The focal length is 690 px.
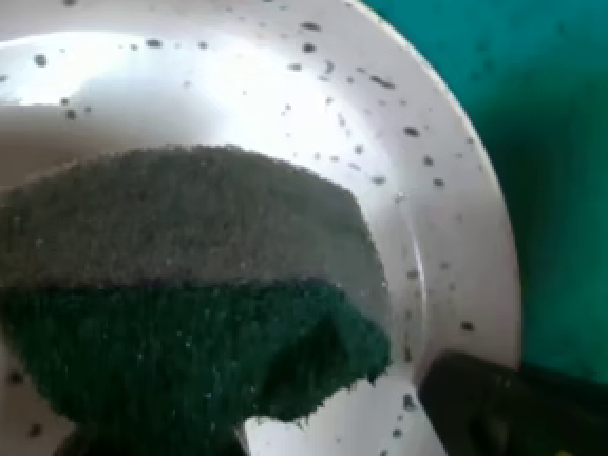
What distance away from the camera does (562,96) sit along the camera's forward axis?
18.4 cm

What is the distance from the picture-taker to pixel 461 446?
6.35 inches

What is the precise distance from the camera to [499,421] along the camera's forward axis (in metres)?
0.16

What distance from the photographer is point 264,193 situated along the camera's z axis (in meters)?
0.08

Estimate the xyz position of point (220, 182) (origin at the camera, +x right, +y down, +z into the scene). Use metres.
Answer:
(-0.010, -0.005, 0.077)

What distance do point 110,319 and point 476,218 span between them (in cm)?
9.4

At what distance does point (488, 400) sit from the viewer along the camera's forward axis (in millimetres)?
157

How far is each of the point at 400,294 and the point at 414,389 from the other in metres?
0.03

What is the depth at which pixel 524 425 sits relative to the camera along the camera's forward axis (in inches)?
6.09

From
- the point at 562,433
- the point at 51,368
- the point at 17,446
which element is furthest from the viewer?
the point at 562,433

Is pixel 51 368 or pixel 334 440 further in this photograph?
pixel 334 440

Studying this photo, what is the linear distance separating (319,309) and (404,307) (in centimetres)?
8.7

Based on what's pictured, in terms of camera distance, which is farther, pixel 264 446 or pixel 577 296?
pixel 577 296

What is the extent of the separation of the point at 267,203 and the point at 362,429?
0.329ft

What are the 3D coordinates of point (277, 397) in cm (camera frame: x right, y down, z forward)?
(-0.3, 1.9, 7.8)

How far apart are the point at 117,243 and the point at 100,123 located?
0.154ft

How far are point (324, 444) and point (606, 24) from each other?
124 millimetres

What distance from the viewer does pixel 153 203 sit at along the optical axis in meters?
0.07

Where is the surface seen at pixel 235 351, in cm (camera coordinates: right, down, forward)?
(-0.7, 1.3, 7.1)

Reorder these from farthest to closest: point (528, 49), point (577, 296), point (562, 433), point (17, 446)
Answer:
point (577, 296) → point (528, 49) → point (562, 433) → point (17, 446)

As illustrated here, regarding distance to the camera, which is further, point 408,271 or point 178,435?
point 408,271

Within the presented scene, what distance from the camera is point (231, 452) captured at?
0.243ft

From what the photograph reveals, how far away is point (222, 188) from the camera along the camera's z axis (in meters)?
0.08
